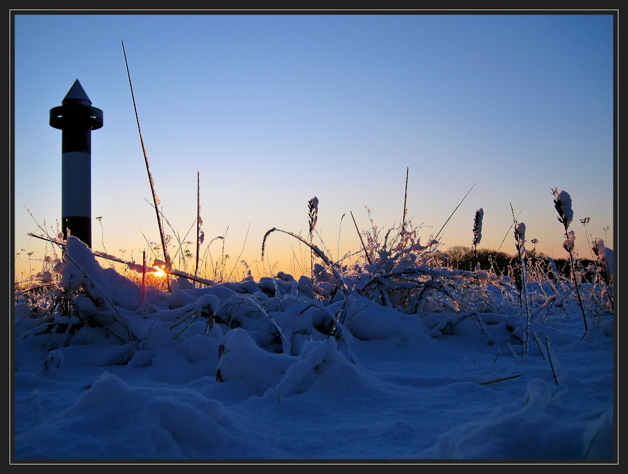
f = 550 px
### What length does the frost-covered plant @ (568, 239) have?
0.47 m

